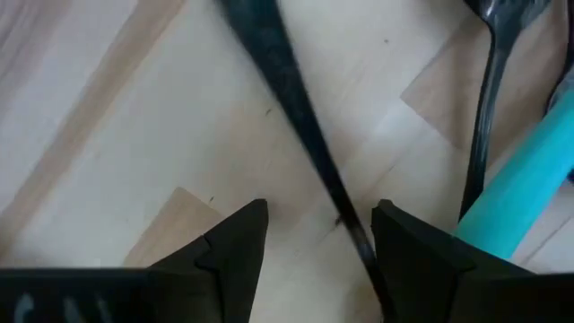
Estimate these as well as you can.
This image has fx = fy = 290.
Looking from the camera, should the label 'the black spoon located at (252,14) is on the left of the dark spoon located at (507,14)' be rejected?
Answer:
no
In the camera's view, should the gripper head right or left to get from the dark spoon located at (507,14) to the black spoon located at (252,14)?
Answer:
left
